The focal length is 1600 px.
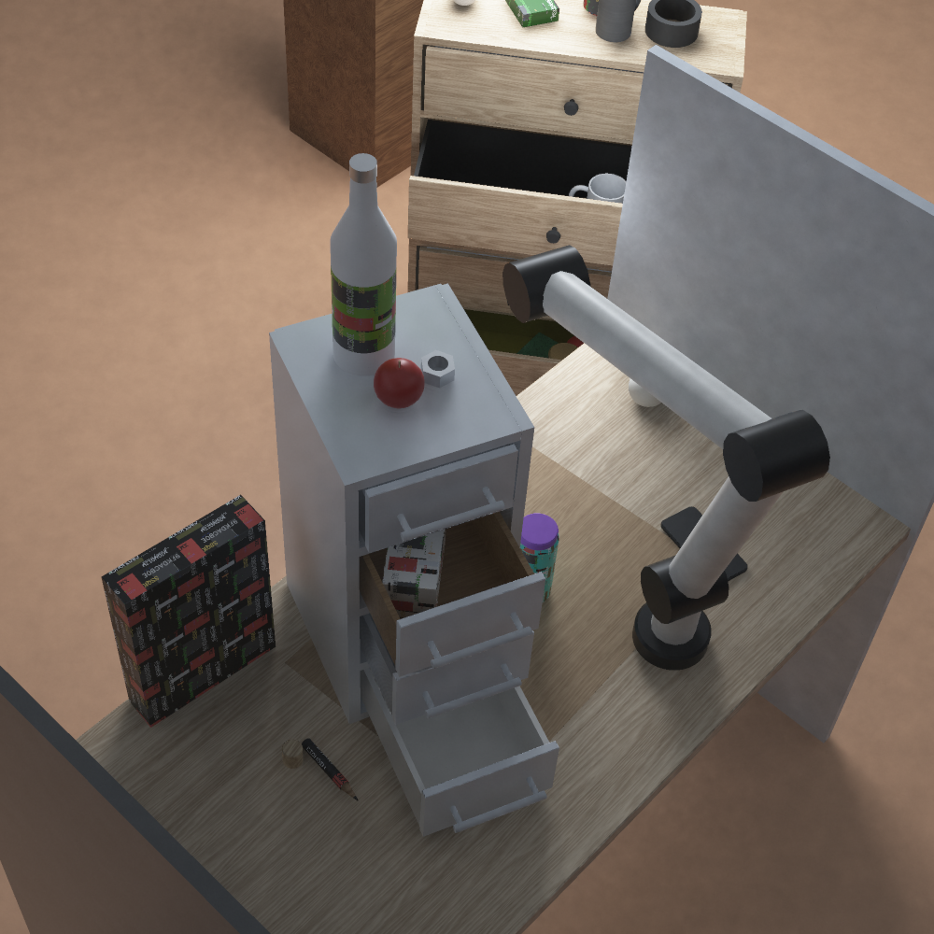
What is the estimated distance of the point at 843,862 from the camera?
113.23 inches

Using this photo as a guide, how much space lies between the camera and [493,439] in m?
1.887

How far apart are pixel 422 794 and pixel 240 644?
0.372 metres

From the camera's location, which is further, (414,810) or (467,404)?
(414,810)

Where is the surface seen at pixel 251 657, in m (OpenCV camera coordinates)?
(-0.309, 0.273, 2.295)

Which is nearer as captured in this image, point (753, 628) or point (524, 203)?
point (753, 628)

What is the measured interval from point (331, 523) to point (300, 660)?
413mm

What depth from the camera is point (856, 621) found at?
9.015 feet

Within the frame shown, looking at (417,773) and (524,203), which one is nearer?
(417,773)

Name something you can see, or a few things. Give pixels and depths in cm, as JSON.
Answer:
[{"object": "box", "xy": [192, 609], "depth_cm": 210.9}, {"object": "marker", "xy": [328, 767], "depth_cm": 218.9}]

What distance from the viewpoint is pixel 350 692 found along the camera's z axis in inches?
86.04

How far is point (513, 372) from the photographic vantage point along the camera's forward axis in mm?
3432

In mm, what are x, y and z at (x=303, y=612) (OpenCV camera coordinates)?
(-239, 212, 2336)

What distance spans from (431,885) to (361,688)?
0.292 meters

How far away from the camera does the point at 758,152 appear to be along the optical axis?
2.298 meters

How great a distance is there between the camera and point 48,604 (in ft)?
10.317

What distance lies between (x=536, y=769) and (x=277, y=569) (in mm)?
1220

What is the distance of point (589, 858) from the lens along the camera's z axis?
2.145 metres
